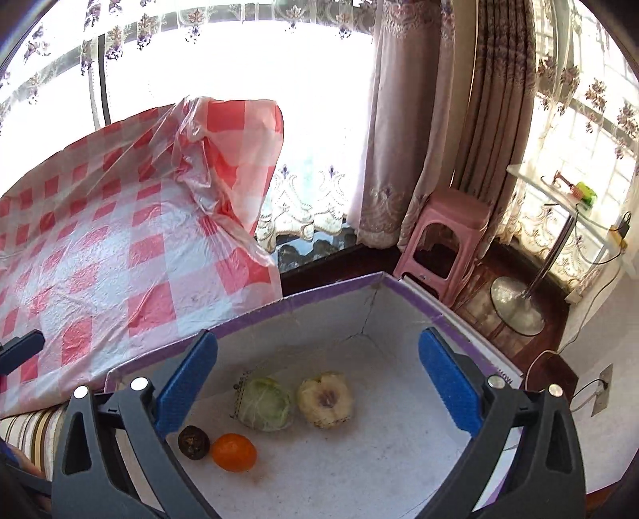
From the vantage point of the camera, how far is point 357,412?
240 millimetres

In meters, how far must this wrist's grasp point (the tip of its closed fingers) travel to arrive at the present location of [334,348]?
0.191

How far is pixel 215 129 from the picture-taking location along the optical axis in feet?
0.940

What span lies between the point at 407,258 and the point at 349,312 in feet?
3.014

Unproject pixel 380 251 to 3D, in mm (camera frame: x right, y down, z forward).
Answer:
(322, -60, 1253)

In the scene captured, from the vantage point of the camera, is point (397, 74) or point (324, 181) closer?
point (397, 74)

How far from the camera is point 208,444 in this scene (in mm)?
194

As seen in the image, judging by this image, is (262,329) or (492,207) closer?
(262,329)

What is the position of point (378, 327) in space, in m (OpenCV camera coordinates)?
(0.073, 0.078, 0.290)

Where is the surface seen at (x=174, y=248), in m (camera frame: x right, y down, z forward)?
(-0.180, -0.018, 0.272)

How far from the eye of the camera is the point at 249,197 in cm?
36.8

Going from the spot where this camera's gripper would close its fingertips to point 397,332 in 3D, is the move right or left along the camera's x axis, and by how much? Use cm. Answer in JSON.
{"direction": "right", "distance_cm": 8.9}

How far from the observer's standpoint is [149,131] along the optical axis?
1.413 ft

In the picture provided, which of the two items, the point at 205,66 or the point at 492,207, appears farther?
the point at 492,207

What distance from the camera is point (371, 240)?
1146mm

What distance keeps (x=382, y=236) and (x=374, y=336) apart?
879 millimetres

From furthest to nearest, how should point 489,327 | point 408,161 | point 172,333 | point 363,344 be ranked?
point 489,327 → point 408,161 → point 363,344 → point 172,333

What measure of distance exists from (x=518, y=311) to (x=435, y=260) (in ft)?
1.932

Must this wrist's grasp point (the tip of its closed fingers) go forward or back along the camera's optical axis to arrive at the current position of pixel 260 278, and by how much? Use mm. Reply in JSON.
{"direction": "forward", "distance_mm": 112}

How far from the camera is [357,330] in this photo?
31.3cm

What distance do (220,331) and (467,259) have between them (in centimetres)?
99.4

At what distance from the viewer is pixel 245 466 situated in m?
0.167

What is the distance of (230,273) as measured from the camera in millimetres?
245

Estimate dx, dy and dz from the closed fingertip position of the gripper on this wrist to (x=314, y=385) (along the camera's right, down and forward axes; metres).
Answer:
(-0.005, 0.089, 0.102)

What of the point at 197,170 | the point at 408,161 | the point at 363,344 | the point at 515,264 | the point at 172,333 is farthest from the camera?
the point at 515,264

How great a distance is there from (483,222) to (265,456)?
1024 mm

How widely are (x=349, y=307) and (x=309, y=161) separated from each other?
82.7cm
